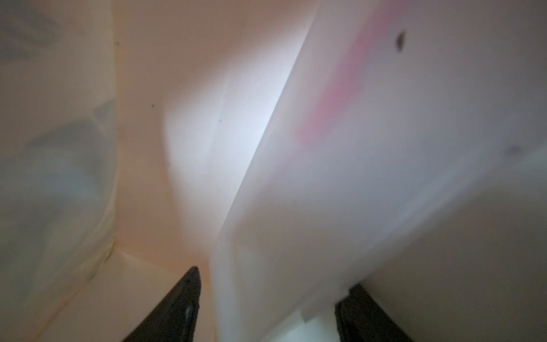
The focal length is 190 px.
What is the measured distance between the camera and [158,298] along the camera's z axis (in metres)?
0.180

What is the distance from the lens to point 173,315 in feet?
0.234

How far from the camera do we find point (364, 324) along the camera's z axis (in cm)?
7.1

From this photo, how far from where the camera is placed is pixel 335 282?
9.7 centimetres

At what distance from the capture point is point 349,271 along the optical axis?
0.092m

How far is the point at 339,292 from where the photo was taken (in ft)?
0.310

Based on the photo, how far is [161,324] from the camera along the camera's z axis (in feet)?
0.211
